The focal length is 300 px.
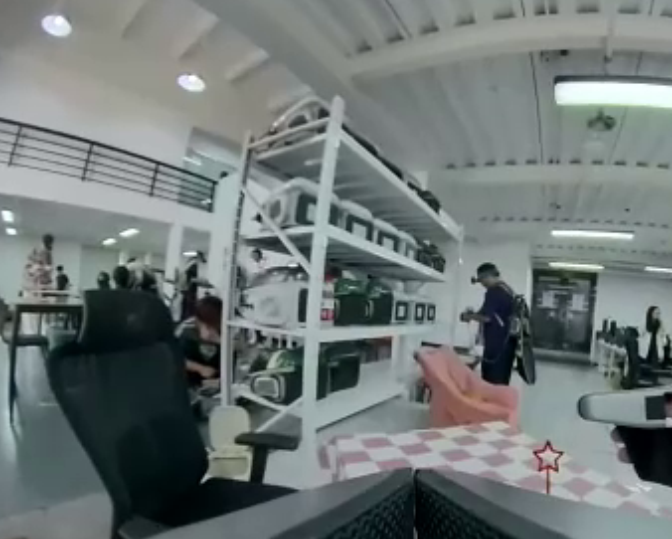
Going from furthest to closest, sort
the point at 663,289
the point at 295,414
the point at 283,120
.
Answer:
the point at 663,289 → the point at 283,120 → the point at 295,414

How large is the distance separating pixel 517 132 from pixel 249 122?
683.9cm

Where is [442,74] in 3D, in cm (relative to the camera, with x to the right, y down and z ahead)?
(71.5, -150.0, 202.3)

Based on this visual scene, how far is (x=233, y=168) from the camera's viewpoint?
7.882m

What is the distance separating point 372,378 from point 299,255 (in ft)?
3.771

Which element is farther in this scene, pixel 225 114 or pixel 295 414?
pixel 225 114

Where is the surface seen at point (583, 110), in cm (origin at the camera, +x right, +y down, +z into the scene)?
(188.8, -140.7, 182.1)

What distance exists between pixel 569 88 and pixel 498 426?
6.256 ft

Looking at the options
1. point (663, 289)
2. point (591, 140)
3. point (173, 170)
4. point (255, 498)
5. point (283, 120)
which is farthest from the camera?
point (173, 170)

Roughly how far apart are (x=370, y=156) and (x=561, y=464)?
1488 millimetres

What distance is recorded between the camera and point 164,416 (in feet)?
2.933

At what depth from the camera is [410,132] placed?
286.5cm

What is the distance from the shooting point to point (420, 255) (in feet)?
7.506

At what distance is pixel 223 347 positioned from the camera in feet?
4.905

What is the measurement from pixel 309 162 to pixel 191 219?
6.308 m

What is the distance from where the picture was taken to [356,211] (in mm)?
1650

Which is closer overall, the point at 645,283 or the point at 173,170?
the point at 645,283

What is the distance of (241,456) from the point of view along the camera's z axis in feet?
4.237

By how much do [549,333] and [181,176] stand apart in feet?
28.199

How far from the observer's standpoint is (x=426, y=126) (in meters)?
2.749

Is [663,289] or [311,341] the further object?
[663,289]

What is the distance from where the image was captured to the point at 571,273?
4595 mm

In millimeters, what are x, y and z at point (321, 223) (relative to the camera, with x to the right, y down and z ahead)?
(-60, -181, 1217)
